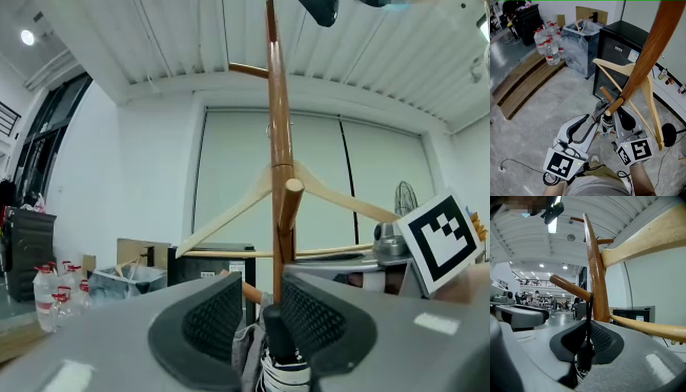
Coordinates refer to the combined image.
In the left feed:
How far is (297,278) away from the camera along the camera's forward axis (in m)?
0.090

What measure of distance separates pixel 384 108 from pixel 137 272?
3.179m

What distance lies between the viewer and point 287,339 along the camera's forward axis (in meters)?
0.137

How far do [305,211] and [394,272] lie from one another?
4.807ft

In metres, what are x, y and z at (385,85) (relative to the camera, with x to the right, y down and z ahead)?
(1.754, -1.452, 1.334)

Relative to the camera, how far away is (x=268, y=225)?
1.471 metres

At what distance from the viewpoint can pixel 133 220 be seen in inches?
52.72

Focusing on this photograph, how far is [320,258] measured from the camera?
0.157m

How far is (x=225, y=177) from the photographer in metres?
1.583

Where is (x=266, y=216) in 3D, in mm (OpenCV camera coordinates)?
(203, 190, 1489)

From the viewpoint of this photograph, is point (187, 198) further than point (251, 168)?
No

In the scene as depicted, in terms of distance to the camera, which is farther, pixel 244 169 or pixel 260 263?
pixel 244 169

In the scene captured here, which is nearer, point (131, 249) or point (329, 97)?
point (131, 249)

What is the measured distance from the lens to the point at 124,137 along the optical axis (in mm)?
1530

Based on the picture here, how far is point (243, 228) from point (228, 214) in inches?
48.81

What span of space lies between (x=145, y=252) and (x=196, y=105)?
151.3 cm

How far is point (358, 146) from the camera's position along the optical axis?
1616 millimetres
